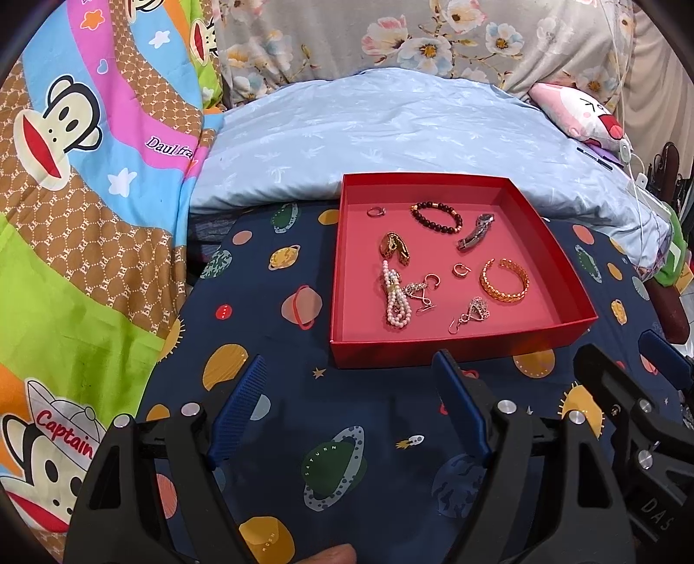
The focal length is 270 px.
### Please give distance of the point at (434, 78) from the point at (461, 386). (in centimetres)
111.1 cm

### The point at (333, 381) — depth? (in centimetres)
20.9 cm

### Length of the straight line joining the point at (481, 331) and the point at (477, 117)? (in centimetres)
64.6 cm

